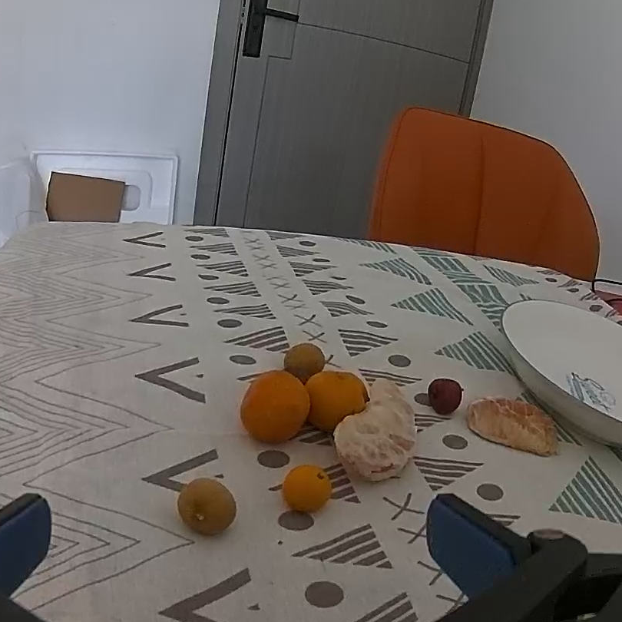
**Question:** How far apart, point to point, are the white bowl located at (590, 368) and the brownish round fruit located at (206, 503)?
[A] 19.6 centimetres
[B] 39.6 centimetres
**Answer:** [B] 39.6 centimetres

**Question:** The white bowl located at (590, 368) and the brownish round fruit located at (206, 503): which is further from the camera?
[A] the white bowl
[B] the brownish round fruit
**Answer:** [A] the white bowl

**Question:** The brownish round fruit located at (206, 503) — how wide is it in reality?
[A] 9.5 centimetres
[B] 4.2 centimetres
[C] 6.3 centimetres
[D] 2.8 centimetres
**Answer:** [D] 2.8 centimetres

